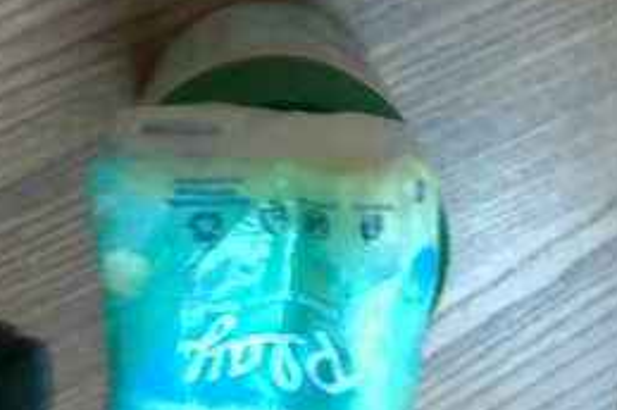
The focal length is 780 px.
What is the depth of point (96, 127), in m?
0.219
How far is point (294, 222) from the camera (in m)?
0.115
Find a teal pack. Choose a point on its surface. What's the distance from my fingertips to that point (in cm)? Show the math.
Where the fingertips would meet: pixel (321, 367), depth ~ 9.5 cm
Teal pack: pixel (265, 208), depth ~ 11.6 cm
Forward = object depth - fingertip depth = 11.6 - 9.5 = 2.1 cm
Right of the fingertips ~ -0.9 cm
Down from the fingertips ~ -1.6 cm
Total distance = sqrt(forward**2 + right**2 + down**2) = sqrt(2.1**2 + (-0.9)**2 + (-1.6)**2) = 2.8 cm
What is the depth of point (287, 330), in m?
0.115
